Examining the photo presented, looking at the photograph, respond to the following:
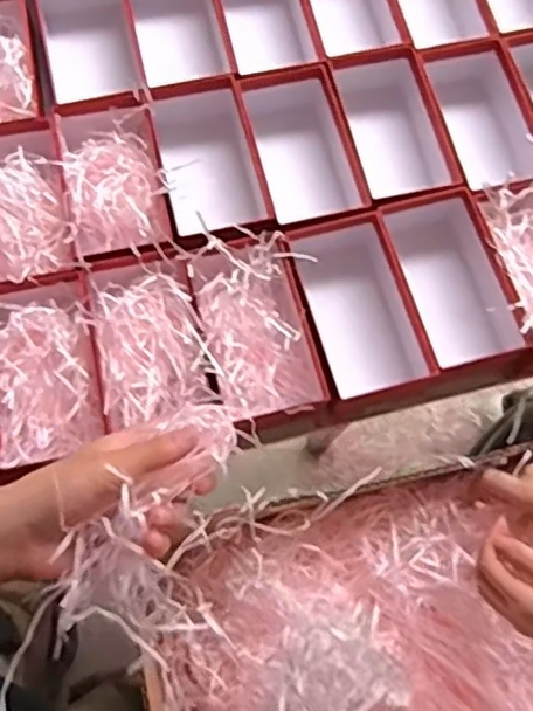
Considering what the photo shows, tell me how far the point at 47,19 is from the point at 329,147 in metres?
0.322

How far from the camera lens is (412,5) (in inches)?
31.67

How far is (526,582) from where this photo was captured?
23.65 inches

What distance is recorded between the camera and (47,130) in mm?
687

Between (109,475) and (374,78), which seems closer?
(109,475)

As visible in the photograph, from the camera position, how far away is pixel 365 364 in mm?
691

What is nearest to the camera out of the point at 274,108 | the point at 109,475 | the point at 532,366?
the point at 109,475

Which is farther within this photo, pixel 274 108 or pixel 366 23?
pixel 366 23

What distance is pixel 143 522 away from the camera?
0.391 m

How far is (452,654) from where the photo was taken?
2.241ft

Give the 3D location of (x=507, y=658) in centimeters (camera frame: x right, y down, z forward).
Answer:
(21.5, 27.1, 69.5)

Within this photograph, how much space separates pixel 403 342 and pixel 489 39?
0.310m

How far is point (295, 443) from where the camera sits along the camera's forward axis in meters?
1.388

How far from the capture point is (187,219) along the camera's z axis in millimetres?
661

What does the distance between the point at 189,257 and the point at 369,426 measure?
826 millimetres

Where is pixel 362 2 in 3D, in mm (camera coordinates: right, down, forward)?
(106, -387, 815)

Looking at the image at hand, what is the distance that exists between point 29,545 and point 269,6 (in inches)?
25.11

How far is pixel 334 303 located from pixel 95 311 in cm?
22.0

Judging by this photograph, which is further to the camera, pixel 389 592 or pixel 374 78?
pixel 374 78

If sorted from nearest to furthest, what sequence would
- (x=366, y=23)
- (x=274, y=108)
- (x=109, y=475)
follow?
(x=109, y=475), (x=274, y=108), (x=366, y=23)

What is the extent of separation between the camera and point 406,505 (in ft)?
2.277

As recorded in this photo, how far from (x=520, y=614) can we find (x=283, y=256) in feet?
1.111

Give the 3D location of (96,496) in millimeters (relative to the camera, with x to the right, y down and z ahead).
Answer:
(-88, 72, 388)
